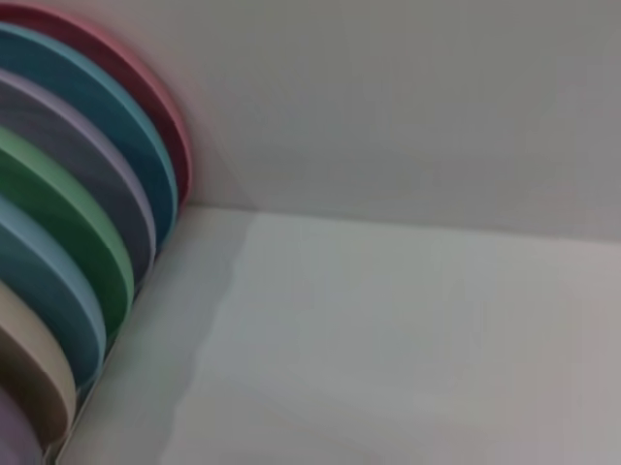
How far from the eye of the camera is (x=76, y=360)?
32.8 centimetres

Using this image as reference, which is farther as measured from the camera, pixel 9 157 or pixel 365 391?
pixel 365 391

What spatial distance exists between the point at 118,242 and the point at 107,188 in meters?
0.032

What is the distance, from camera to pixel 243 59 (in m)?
0.357

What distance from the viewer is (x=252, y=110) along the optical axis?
15.23 inches

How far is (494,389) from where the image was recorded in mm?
334

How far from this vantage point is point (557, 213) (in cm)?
38.9

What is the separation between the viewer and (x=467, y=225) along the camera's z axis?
41.5 centimetres

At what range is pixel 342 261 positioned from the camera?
417 millimetres

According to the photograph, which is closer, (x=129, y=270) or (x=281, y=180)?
(x=129, y=270)

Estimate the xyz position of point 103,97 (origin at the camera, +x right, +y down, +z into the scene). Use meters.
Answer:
(-0.125, -0.080, 0.346)

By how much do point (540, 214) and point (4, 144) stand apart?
31.9cm

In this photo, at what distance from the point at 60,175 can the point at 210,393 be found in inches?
6.09

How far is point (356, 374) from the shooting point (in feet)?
1.156

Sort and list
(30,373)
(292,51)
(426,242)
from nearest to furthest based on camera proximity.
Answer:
(30,373)
(292,51)
(426,242)

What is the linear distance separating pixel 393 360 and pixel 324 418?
0.054 meters

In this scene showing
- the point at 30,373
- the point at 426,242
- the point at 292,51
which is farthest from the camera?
the point at 426,242

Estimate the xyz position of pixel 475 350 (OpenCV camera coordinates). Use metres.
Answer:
(0.095, 0.070, 0.353)

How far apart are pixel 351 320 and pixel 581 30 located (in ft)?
0.687

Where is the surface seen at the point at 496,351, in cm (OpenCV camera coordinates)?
(10.6, 7.0, 35.1)

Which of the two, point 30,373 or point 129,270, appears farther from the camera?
point 129,270

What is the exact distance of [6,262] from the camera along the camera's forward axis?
0.288m

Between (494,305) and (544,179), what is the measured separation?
85 mm
